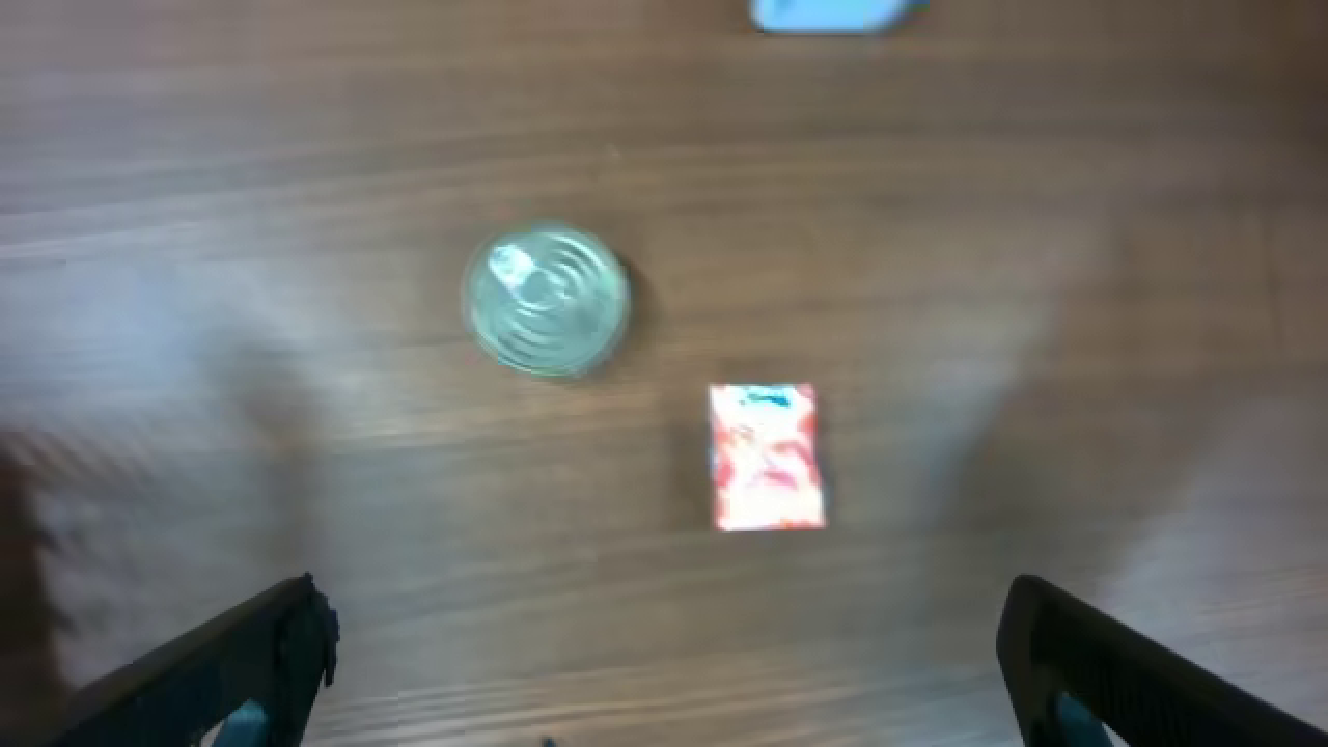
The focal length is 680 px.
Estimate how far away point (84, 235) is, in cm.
32.9
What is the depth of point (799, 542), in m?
0.363
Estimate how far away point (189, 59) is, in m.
0.347
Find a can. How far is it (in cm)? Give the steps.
Location: (546, 299)
Opposite edges: (546, 223), (546, 376)
Size in pixels = 376 - 223 = 153 px
True size ≈ 7.6 cm
Depth = focal length · true size / size in pixels = 680 · 7.6 / 153 = 33.8 cm
